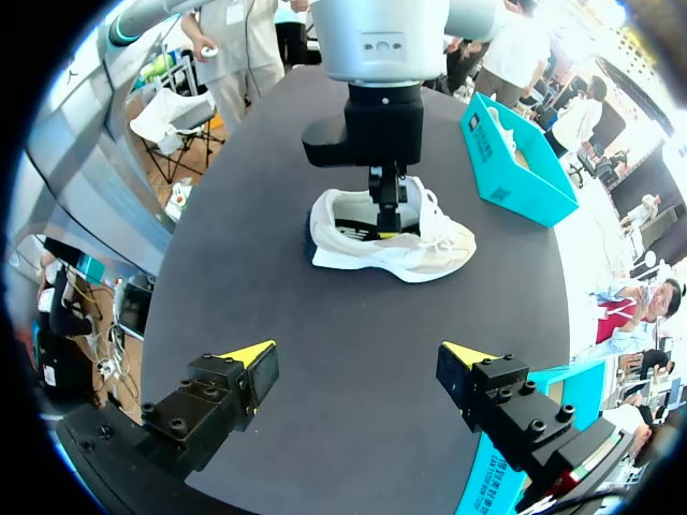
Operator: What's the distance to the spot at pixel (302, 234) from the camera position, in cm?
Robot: 38 cm
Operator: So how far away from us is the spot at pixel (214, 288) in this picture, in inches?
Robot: 12 in
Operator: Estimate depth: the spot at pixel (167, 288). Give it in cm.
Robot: 30 cm
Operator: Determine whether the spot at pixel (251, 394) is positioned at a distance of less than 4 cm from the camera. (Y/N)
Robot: N
